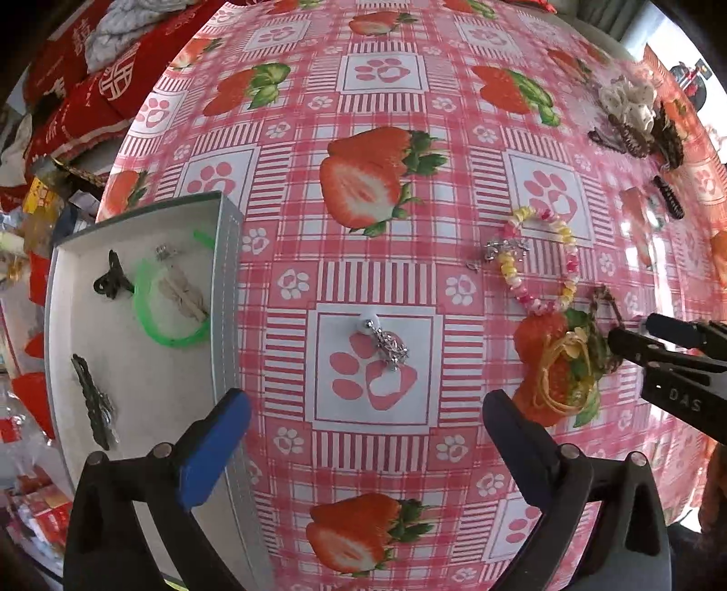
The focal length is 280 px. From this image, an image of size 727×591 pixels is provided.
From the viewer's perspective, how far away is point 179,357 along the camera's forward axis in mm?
153

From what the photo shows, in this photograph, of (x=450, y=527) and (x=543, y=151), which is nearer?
(x=450, y=527)

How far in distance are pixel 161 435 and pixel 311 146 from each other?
23.5 centimetres

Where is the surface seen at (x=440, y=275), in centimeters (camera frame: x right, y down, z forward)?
(4.3, -2.0, 15.9)

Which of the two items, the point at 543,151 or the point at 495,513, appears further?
the point at 543,151

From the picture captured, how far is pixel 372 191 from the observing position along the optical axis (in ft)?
0.55

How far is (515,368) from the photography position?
0.15 metres

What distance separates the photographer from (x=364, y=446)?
0.494 ft

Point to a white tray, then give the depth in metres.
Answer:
(136, 409), 0.147 metres

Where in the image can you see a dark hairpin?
[92, 404]

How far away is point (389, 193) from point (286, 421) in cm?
15.4

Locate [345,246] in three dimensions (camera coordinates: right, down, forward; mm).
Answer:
(-13, -38, 164)

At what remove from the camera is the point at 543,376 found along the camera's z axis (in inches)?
5.64

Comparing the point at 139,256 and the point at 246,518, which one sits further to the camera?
the point at 139,256

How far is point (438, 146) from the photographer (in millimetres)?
169

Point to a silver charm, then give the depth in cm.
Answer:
(386, 343), 15.6 cm

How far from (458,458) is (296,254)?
159mm

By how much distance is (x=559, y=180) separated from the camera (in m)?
0.16

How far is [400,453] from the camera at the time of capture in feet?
0.49

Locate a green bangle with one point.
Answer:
[172,336]

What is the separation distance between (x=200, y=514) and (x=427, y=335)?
8.29 inches
